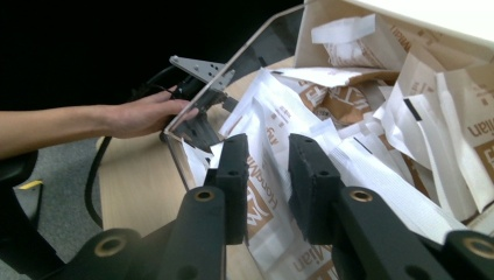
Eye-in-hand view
How long is the small white packet at (357, 39) in reality? (Unit: centimetres) Answer in JSON.
Answer:
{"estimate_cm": 5}
check: width of the small white packet at (357, 39) < 1 cm? Answer in JSON.
Answer:
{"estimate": false}
Please tell me the depth of the small white packet at (357, 39) as seen from the camera. (Unit: centimetres) Answer in JSON.
Answer:
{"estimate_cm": 13}
